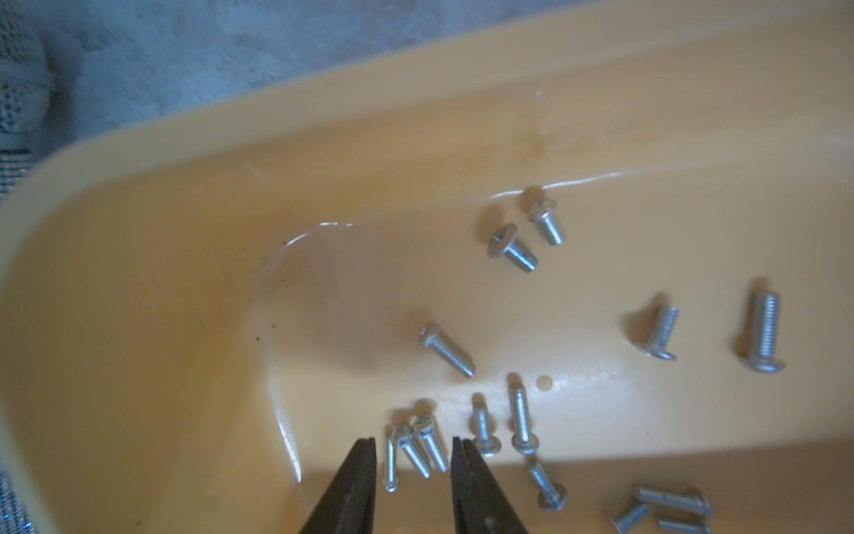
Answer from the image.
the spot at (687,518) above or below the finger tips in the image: below
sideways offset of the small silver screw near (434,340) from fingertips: right: 0.6 cm
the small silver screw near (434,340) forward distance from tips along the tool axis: 2.2 cm
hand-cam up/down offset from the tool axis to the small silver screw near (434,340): up: 2.2 cm
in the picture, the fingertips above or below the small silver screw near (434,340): below
